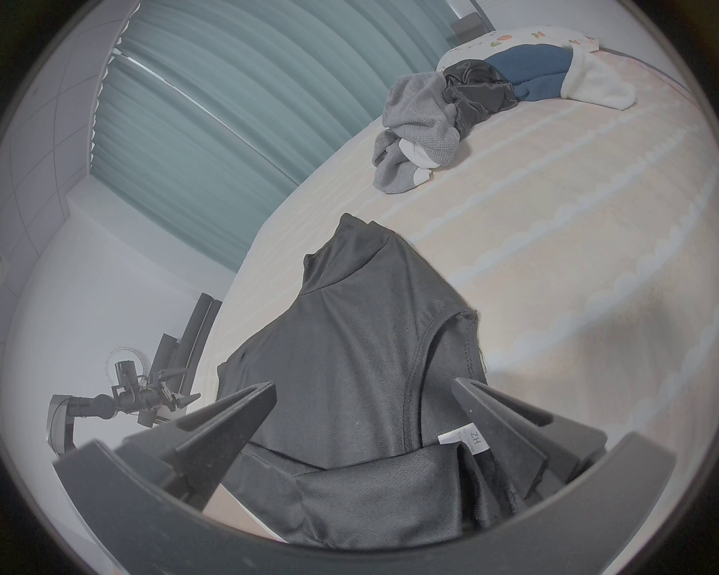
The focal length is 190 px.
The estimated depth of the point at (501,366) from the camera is 10.5 cm.
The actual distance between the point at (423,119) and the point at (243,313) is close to 66.5 cm.
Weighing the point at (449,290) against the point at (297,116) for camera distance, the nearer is the point at (449,290).
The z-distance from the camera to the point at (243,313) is 57.0 cm.
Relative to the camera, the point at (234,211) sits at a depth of 169.6 cm.
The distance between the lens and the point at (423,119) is 20.8 cm.
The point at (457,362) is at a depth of 12.1 cm.
